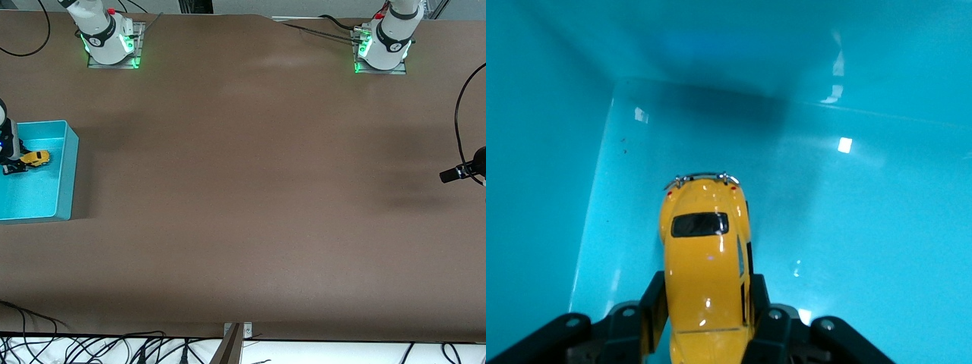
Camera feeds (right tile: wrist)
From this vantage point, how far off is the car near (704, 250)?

13.4 cm

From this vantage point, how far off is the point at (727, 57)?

16.8 cm

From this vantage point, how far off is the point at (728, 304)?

13.4 cm

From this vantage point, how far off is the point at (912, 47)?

13.5 cm

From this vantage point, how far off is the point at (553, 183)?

17.0 cm

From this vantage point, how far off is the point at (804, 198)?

19.5 cm

